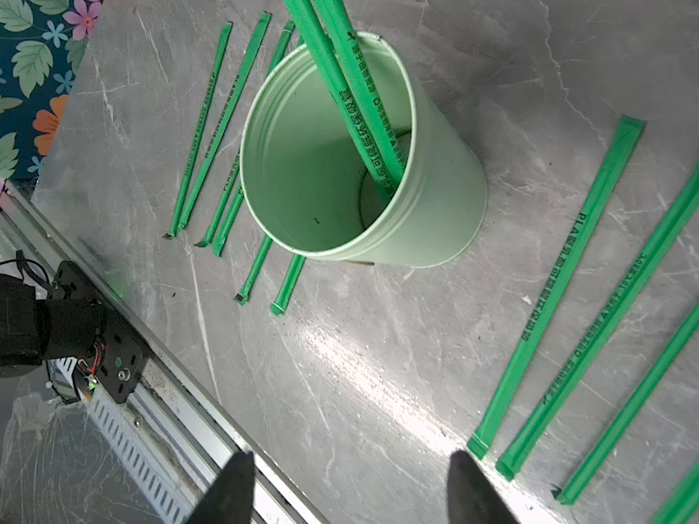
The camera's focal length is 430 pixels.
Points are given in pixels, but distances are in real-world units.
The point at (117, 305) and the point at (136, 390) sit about 100 mm from each other.
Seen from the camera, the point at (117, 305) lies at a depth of 512 mm.
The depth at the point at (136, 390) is 483 mm.
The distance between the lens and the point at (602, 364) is 284 mm.
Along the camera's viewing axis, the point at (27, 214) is 625 mm out.
